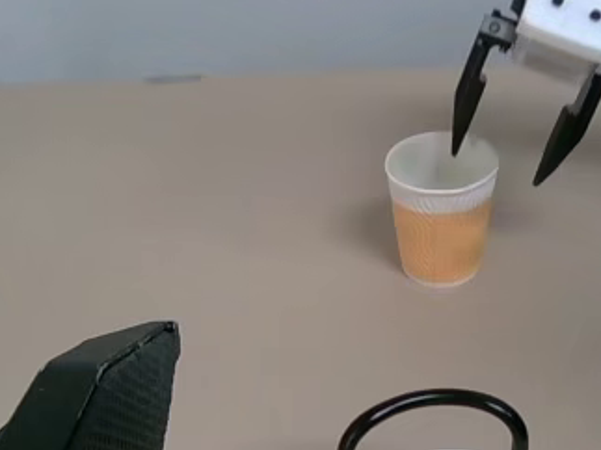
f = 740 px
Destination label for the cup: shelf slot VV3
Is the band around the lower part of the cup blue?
No, it's orange.

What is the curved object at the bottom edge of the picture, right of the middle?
A shiny black loop

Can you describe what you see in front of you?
A paper cup stands upright on a plain beige-brown surface, with a gripper's two dark fingers reaching in at the upper right. A dark, textured object juts in at the lower left, and a glossy black loop shows along the bottom edge. A pale grey-blue area runs across the top.

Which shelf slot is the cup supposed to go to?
The cup should go to shelf slot VV3.

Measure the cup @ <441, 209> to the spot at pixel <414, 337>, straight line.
Approx. 79 mm.

